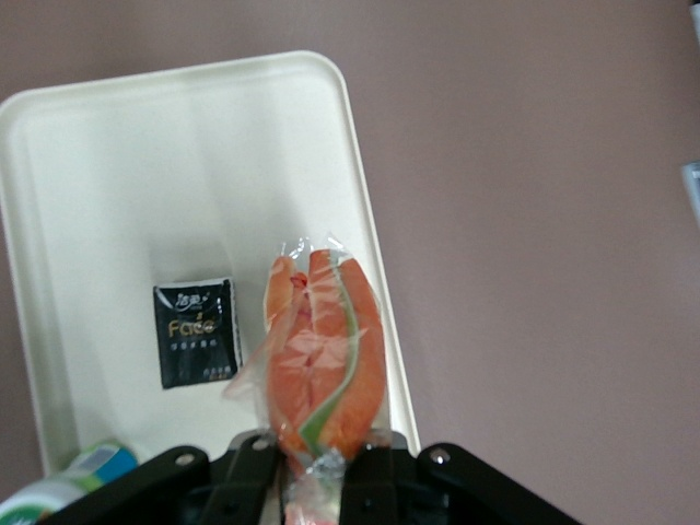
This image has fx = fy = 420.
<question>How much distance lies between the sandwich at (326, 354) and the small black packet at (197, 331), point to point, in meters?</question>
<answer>Estimated: 0.196 m.</answer>
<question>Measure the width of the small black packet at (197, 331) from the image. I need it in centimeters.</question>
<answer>I'd estimate 5.3 cm.</answer>
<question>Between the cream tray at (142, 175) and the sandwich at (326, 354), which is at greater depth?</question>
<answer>The cream tray is deeper.</answer>
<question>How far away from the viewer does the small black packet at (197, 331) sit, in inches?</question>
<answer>Somewhere near 11.6 in.</answer>
